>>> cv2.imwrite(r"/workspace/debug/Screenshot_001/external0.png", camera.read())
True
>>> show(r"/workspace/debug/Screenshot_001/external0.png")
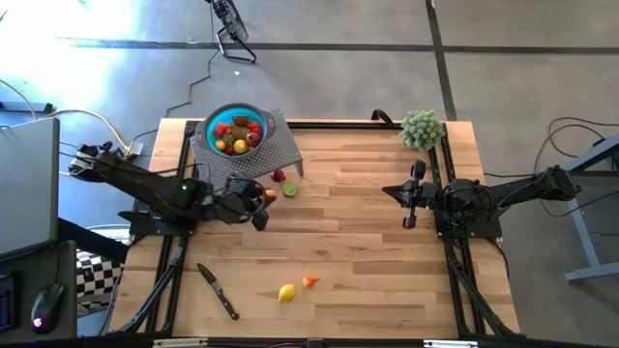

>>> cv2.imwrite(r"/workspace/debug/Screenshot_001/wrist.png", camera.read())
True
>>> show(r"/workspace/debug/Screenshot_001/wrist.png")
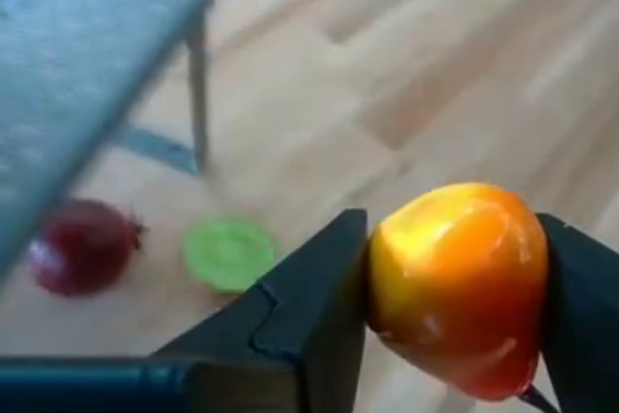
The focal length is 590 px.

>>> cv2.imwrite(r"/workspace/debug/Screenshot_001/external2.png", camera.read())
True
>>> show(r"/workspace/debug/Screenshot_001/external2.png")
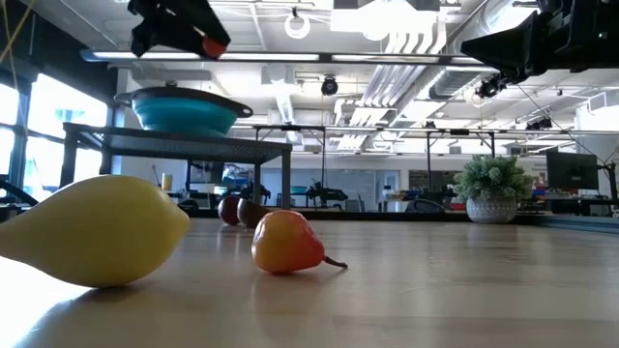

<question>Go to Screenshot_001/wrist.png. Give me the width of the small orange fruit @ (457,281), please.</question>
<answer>27 mm.</answer>
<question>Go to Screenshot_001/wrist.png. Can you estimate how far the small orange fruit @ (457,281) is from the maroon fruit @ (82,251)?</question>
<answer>248 mm.</answer>
